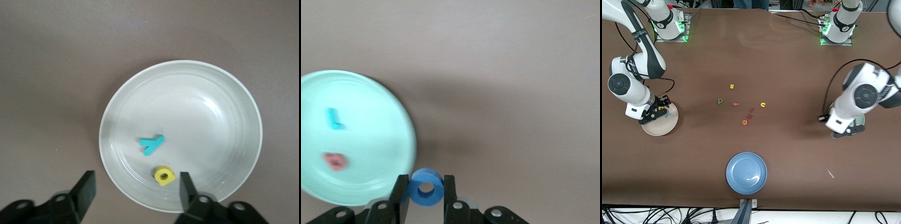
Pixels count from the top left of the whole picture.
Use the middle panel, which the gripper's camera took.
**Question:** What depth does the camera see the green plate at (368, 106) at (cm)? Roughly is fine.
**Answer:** 31

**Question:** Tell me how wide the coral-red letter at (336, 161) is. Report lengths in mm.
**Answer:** 28

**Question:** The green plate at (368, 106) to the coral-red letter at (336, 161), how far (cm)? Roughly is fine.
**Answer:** 10

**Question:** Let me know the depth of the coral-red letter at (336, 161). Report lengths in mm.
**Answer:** 334

